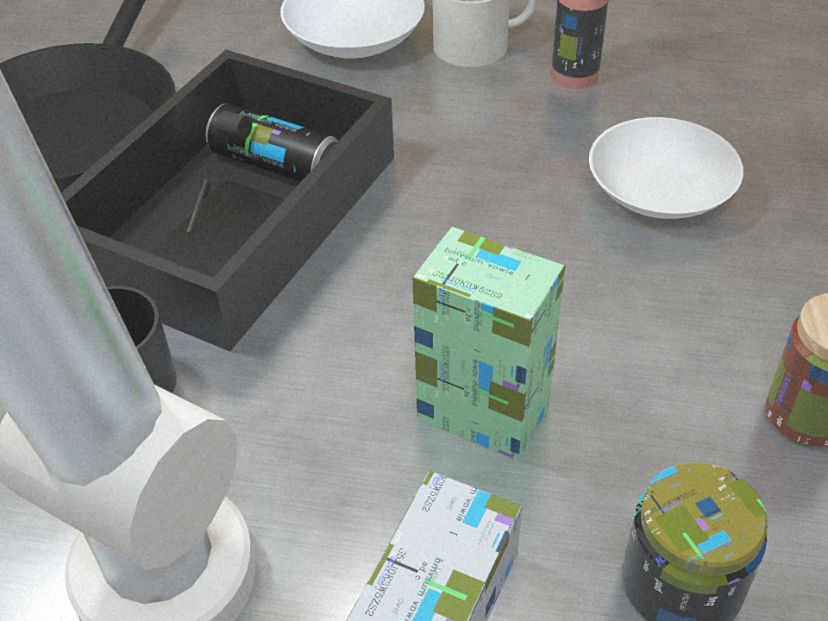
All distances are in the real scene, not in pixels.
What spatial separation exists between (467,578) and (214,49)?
2.579 feet

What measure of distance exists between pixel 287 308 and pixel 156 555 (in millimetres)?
355

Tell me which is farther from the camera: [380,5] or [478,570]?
[380,5]

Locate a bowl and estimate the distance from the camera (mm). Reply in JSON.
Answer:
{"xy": [665, 167], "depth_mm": 1066}

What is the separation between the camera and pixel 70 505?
2.011 ft

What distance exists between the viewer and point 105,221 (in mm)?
1001

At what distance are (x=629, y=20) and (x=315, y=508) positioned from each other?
2.497ft

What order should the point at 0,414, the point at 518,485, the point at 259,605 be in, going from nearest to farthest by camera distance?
the point at 259,605, the point at 518,485, the point at 0,414

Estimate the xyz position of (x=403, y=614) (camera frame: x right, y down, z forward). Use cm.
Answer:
(-0.7, 19.5, 66.9)

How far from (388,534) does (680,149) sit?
20.71 inches

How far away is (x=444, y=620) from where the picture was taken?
66.6cm

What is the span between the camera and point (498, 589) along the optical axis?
73.7 cm

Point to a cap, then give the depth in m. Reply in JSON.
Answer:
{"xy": [234, 124], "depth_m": 1.023}

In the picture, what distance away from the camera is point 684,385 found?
876mm

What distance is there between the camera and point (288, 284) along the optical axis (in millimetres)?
969

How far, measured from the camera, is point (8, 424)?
624mm

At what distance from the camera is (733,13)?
127.0cm

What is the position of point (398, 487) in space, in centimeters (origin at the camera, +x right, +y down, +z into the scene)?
(-1.2, 13.8, 81.4)

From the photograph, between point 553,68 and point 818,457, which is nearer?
point 818,457
